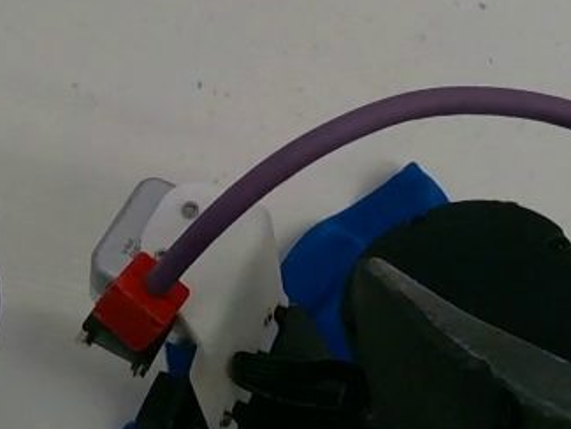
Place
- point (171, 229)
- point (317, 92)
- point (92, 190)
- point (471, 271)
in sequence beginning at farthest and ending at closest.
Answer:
point (317, 92), point (92, 190), point (171, 229), point (471, 271)

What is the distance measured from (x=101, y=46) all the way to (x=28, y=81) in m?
0.050

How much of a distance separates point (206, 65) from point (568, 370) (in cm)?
36.3

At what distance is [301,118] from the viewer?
17.57 inches

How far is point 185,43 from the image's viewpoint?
0.426 meters

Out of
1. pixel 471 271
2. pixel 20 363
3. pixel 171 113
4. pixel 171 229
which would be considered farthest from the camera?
pixel 171 113

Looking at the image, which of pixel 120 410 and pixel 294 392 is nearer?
pixel 294 392

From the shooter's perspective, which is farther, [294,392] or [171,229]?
[294,392]

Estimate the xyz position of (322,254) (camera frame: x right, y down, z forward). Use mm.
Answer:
(21, 22, 408)

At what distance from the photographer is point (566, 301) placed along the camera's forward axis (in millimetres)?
146

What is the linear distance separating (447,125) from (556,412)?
0.432m

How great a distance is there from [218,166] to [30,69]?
125mm

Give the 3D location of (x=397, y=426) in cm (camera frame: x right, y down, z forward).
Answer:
(1.9, 3.6, 12.3)

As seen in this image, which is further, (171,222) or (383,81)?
(383,81)

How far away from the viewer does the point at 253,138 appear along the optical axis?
0.428 metres

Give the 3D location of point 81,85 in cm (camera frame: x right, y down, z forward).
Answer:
(-12.1, -7.6, 39.2)

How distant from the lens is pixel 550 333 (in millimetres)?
143

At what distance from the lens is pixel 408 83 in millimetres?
488

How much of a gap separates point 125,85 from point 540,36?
1.107 ft

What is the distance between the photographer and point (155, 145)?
1.317 feet

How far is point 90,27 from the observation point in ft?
1.322

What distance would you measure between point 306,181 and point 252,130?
47 millimetres

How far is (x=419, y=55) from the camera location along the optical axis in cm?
49.7
